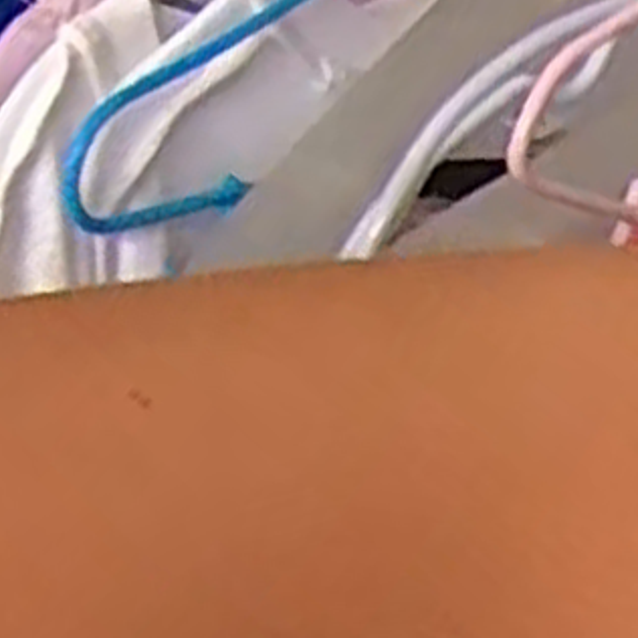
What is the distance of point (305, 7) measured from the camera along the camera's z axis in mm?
405

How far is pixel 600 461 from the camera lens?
19.0 centimetres

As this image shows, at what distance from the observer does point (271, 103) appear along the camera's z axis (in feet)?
1.33

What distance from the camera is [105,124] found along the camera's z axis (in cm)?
35.8

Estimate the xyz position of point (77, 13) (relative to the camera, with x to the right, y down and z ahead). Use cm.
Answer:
(-5.9, -7.4, 37.4)

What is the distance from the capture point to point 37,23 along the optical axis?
37.2 cm

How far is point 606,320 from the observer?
202 millimetres

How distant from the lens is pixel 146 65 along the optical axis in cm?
36.8

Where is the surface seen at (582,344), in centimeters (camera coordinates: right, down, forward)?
(3.4, 0.3, 20.0)

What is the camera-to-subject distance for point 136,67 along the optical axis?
37.0 centimetres

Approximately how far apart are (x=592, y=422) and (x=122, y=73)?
0.21 m

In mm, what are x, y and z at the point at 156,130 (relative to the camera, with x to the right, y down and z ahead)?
(-39, -46, 373)

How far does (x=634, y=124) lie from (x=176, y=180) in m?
0.12

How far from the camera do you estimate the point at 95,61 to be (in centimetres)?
36.4
